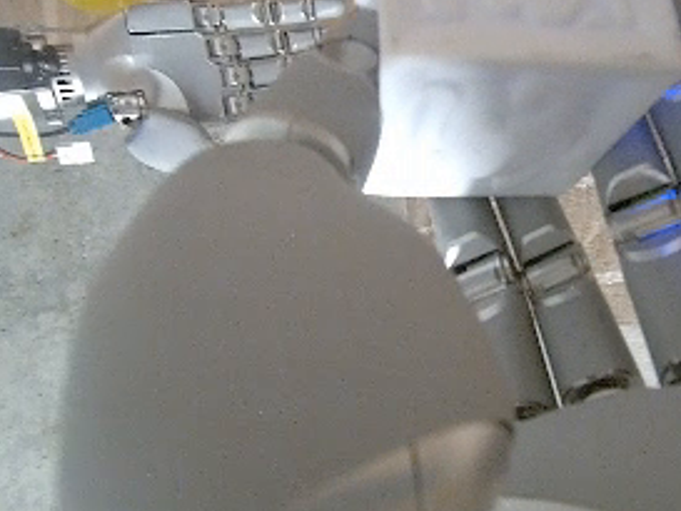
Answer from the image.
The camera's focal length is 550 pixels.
Prompt: 60 centimetres — is point (43, 61) closer than that to the camera?
A. Yes
B. No
Response: A

Prompt: 80 centimetres — is point (130, 71) closer than that to the camera?
A. Yes
B. No
Response: A

Prompt: 200 centimetres — is point (31, 275) closer than that to the camera?
A. Yes
B. No
Response: A

Prompt: 70 centimetres — is point (11, 439) closer than that to the camera?
A. No
B. Yes
Response: A

